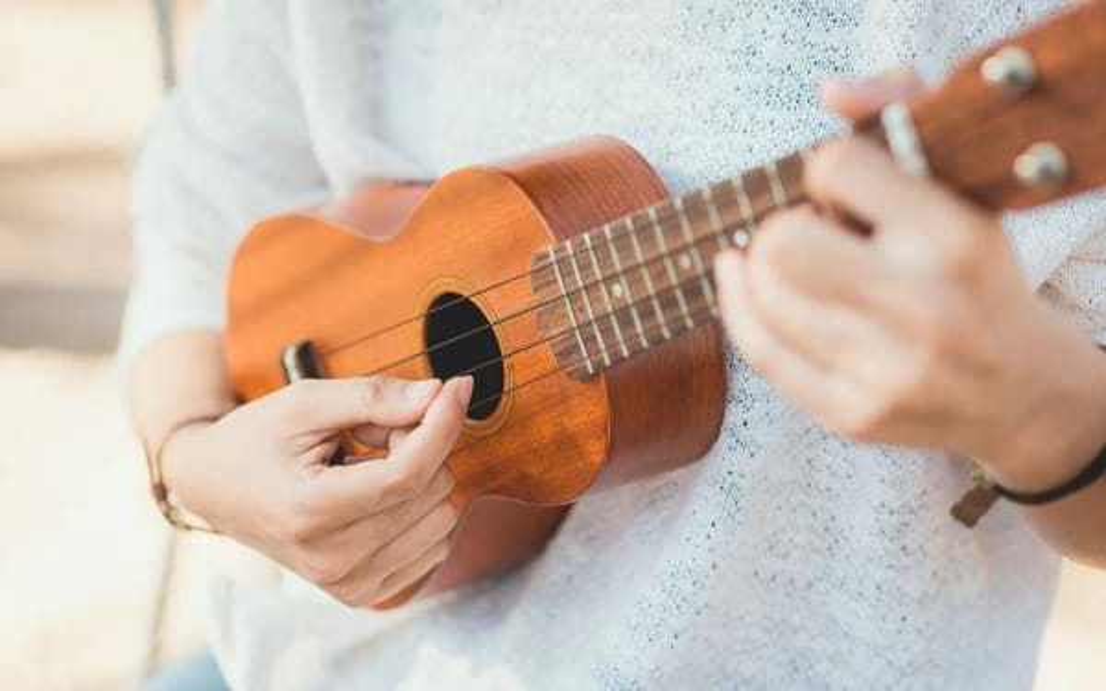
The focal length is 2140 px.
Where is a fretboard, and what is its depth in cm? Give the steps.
Location: (651, 268)
Edge pixels: (546, 338), (804, 157)
Span in pixels = sqrt((804 - 546)**2 + (338 - 157)**2) = 315 px
Physical span ~ 13.0 cm
Depth = focal length * physical span / span in pixels = 2140 * 13.0 / 315 = 88.3 cm
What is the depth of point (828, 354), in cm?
77.1
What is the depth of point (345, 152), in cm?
122.9
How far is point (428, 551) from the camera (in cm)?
109.3
